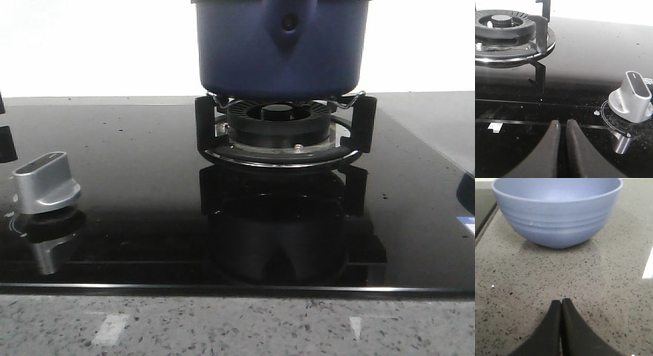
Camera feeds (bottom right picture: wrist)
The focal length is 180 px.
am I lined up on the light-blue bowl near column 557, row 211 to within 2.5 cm No.
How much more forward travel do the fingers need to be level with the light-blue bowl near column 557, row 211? 3.0 in.
